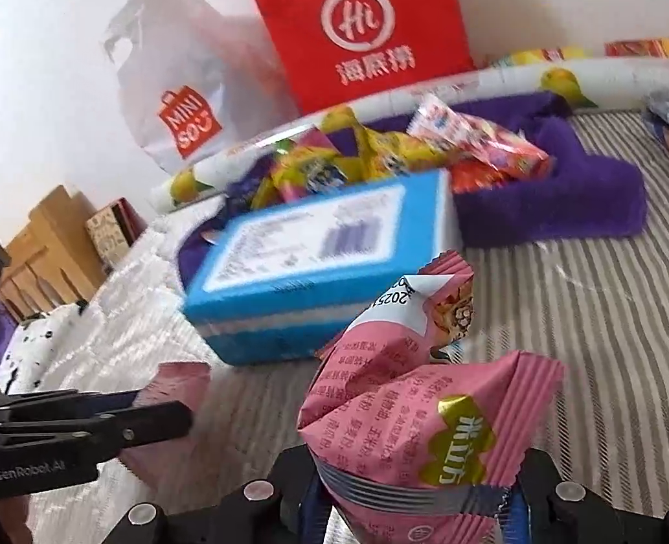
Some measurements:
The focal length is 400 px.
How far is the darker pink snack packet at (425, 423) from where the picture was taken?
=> 65 millimeters.
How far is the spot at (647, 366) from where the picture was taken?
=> 135 millimeters.
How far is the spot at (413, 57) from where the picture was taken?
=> 415 millimeters.
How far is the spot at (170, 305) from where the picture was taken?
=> 362 millimeters.
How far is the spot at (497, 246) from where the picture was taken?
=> 240 millimeters.
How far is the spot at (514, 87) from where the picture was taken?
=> 353 millimeters.
